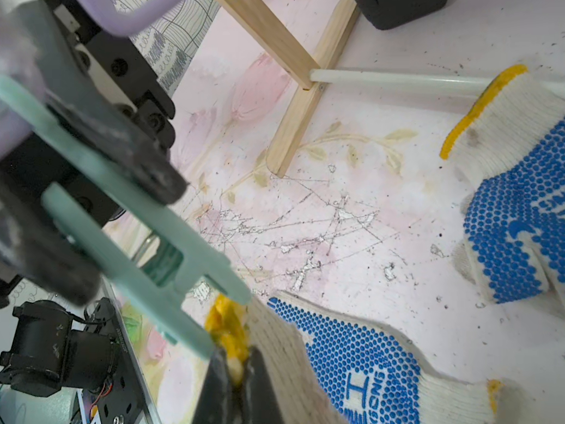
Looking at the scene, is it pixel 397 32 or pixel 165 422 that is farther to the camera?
pixel 165 422

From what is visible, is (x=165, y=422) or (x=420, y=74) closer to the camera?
(x=420, y=74)

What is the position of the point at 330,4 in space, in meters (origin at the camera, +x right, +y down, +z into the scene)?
(0.061, -0.247, 0.452)

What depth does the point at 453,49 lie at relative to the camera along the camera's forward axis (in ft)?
1.085

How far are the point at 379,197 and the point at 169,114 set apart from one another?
0.228 meters

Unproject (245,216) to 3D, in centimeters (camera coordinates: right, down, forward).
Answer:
(-4.5, 0.3, 43.2)

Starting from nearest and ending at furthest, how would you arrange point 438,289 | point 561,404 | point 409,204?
point 561,404 → point 438,289 → point 409,204

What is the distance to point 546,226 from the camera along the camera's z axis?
0.231 meters

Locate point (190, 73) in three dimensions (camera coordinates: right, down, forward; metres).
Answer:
(-0.175, -0.246, 0.655)

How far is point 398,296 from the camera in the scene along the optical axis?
0.300 m

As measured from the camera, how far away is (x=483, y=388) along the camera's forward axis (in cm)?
24.9

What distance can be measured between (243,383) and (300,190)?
0.312 metres

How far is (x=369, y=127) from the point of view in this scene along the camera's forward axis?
1.188 feet

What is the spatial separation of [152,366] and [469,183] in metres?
0.390

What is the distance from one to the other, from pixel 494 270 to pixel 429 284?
0.062m

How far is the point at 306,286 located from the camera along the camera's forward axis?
1.160 feet

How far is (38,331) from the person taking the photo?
409mm

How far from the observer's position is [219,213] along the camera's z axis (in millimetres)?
465

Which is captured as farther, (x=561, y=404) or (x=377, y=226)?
(x=377, y=226)

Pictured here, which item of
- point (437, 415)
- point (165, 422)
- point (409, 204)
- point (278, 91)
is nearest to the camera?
point (437, 415)

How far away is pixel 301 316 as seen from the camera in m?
0.341

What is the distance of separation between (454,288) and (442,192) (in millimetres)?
66
